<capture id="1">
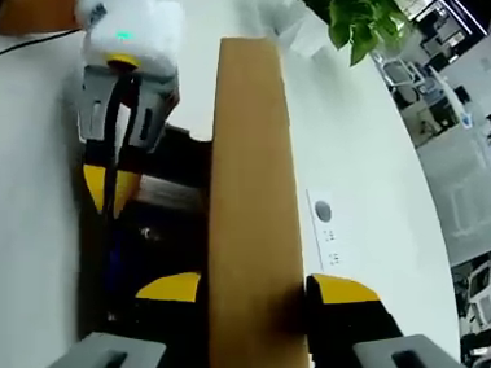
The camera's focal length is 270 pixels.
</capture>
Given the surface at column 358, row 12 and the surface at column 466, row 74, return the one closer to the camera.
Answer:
The surface at column 358, row 12 is nearer.
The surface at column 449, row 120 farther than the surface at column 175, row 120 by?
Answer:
261.2 cm farther.
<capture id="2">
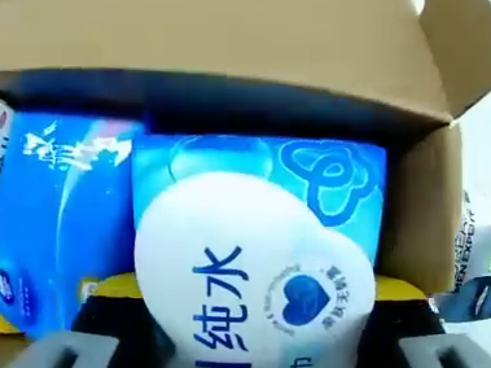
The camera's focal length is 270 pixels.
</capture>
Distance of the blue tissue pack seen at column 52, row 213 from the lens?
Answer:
It's about 10.4 cm away.
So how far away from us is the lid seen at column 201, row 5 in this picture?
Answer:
Around 9.1 cm.
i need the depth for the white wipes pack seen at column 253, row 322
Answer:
Close to 7.7 cm.
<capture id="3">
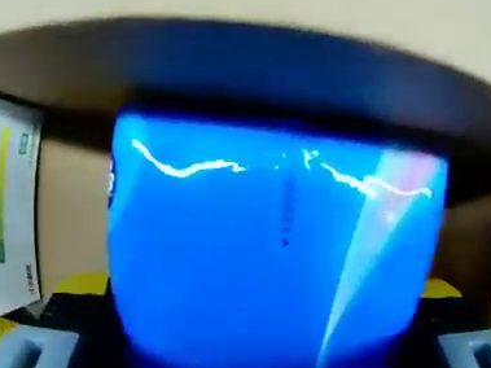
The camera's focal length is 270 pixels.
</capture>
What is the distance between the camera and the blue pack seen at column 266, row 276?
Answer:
About 6.3 cm from the camera.
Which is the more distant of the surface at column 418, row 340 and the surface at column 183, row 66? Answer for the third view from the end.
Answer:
The surface at column 183, row 66 lies farther out.
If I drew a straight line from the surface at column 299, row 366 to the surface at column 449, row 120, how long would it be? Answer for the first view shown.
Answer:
About 418.7 cm, straight-line.
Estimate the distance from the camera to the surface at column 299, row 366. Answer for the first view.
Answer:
9.1 cm.
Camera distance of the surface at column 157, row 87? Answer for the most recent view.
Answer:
Estimated at 5.8 cm.
